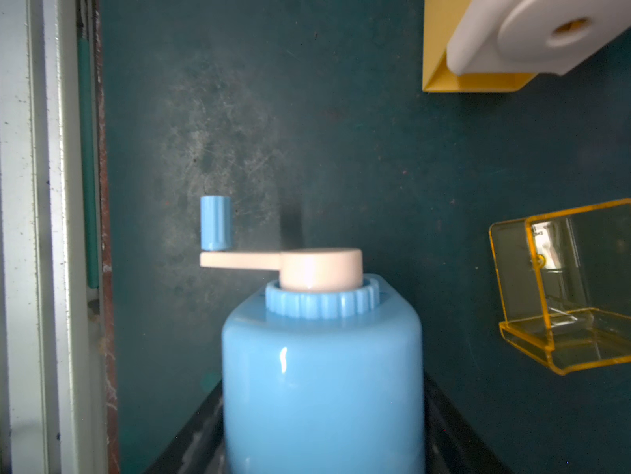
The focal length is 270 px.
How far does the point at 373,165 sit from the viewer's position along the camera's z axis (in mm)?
141

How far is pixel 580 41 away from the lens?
0.082 m

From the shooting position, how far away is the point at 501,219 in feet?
0.450

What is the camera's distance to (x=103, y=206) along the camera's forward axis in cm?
15.4

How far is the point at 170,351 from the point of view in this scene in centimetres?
15.0

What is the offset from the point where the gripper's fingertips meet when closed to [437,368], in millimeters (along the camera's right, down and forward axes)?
(62, 15, 44)

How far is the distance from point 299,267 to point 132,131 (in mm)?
140

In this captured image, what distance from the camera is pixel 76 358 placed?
156 millimetres

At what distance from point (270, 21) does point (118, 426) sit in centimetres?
22.7

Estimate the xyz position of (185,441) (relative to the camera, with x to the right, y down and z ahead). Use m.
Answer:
(-0.034, 0.049, 0.070)

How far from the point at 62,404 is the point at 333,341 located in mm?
186

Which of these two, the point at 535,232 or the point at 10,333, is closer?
the point at 535,232

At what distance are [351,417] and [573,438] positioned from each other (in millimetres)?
154

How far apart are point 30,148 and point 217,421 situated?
183 mm

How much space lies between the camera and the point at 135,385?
15.2 cm

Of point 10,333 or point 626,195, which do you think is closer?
point 626,195

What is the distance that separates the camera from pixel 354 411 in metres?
0.065

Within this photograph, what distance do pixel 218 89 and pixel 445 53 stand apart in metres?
0.115

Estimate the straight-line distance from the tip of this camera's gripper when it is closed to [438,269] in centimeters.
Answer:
8.3

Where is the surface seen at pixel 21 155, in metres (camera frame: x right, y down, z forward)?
(-0.169, -0.043, 0.156)

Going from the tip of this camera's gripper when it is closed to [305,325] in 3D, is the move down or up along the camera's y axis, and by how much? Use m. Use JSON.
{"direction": "up", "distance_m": 0.027}

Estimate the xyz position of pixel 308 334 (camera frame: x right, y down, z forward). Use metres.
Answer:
(-0.001, 0.022, 0.067)

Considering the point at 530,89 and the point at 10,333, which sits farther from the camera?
the point at 10,333

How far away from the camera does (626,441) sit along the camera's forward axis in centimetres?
13.4

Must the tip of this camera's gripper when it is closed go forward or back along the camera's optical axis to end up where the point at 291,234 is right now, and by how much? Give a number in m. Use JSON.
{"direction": "forward", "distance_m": 0.049}
